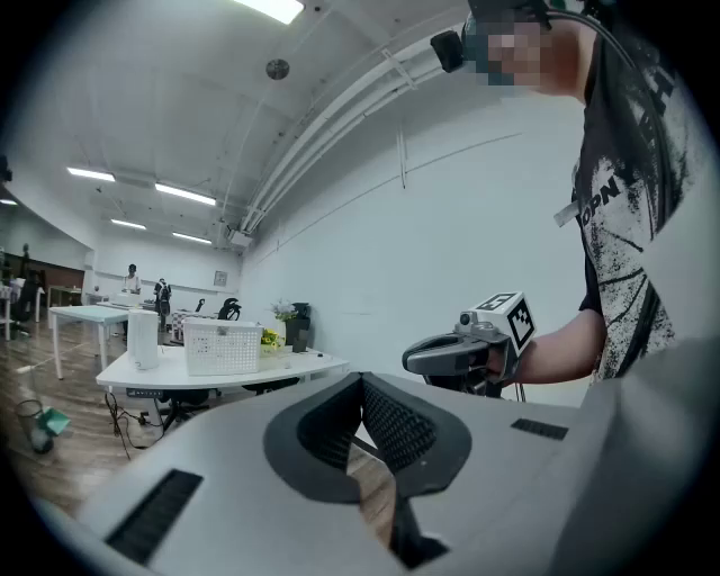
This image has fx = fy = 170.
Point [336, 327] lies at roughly 5.0 feet from the camera.
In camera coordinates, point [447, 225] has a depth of 3.1 feet.
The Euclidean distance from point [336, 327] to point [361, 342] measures 1.0 feet.
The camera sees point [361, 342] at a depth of 4.2 feet.
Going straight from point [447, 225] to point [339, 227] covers 3.6 feet.
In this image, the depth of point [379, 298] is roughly 4.0 feet.
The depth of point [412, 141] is 3.9 feet.
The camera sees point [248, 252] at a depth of 16.5 feet.
